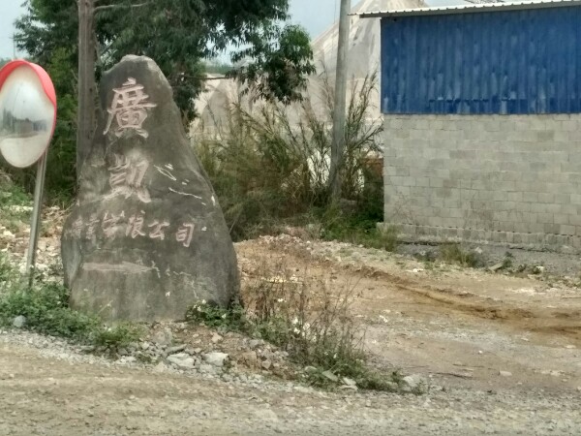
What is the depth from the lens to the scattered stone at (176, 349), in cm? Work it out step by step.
Edges: (165, 352), (186, 346)
Actual size across the line of sight: about 16.4 cm
Size in pixels = sqrt((186 - 165)^2 + (352 - 346)^2) = 22 px
Focal length: about 1010 px
Depth = focal length * actual size / size in pixels = 1010 * 16.4 / 22 = 752.9 cm
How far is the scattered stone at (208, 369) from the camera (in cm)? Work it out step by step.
Edges: (199, 367), (221, 370)
Actual size across the line of sight: about 16.4 cm
Size in pixels = sqrt((221 - 199)^2 + (370 - 367)^2) = 22 px
Depth = focal length * actual size / size in pixels = 1010 * 16.4 / 22 = 752.9 cm
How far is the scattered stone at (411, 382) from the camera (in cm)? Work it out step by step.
Edges: (401, 380), (423, 380)
Actual size across the line of sight: about 17.2 cm
Size in pixels = 423 - 401 = 22 px
Depth = focal length * actual size / size in pixels = 1010 * 17.2 / 22 = 789.6 cm
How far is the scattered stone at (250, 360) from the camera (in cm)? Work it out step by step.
Edges: (239, 360), (258, 360)
Actual size across the line of sight: about 14.6 cm
Size in pixels = 258 - 239 = 19 px
Depth = focal length * actual size / size in pixels = 1010 * 14.6 / 19 = 776.1 cm
